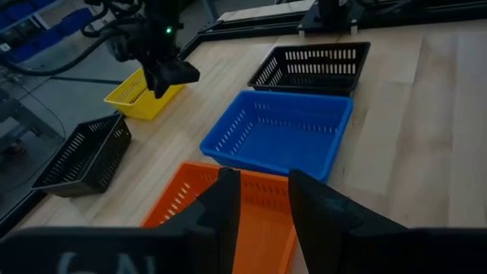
Prompt: From the blue basket at [275, 135] to the orange basket at [266, 240]: what is the 3D move in camera-relative left/right, up/down and forward/back?
A. right: 0.020 m, up: 0.112 m, back: 0.096 m B. left: 0.020 m, down: 0.112 m, back: 0.096 m C. left: 0.020 m, up: 0.112 m, back: 0.096 m D. right: 0.020 m, down: 0.112 m, back: 0.096 m
Response: B. left: 0.020 m, down: 0.112 m, back: 0.096 m

Prompt: When the black basket at [78, 155] is moved over to the orange basket at [266, 240], does it end up farther from the camera or closer to it?
A. closer B. farther
Response: A. closer

Prompt: From this view, does the black basket at [78, 155] appear wider than 0.3 m?
A. Yes B. No
Response: B. No

Prompt: Please say which way the black basket at [78, 155] must be moved horizontally for it to be centred in this photo.
A. left B. right
Response: B. right

Prompt: which way does the blue basket at [275, 135] need to move to get to the yellow basket at [141, 101]? left or right?
A. right B. left
Response: B. left

Prompt: With the black basket at [78, 155] as the fixed target, is the yellow basket at [141, 101] moved down or up in the image?
A. down B. up
Response: A. down

Prompt: Is the orange basket at [266, 240] supposed to come closer to the camera or go farther from the camera to get to the yellow basket at [141, 101]?
A. closer B. farther
Response: B. farther

